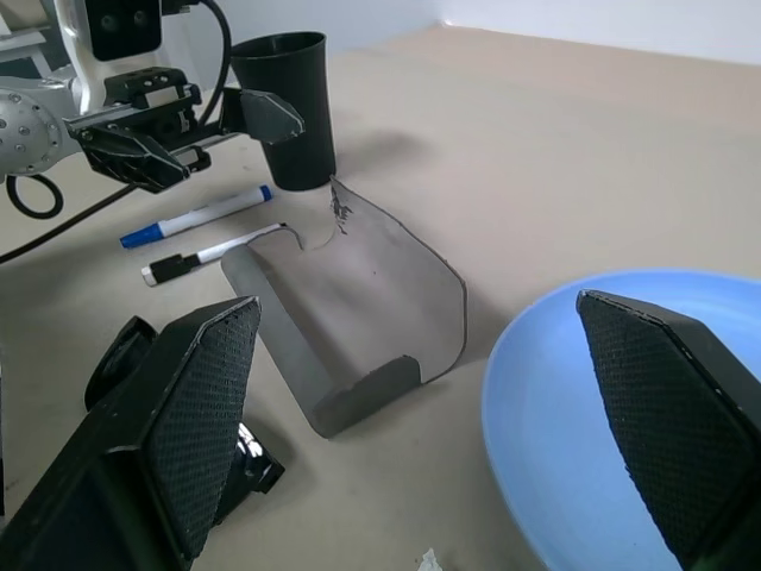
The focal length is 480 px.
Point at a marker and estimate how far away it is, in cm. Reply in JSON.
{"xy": [220, 208], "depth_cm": 41.1}
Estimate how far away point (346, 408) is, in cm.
22.1
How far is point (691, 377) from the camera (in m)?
0.07
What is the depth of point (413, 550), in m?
0.18
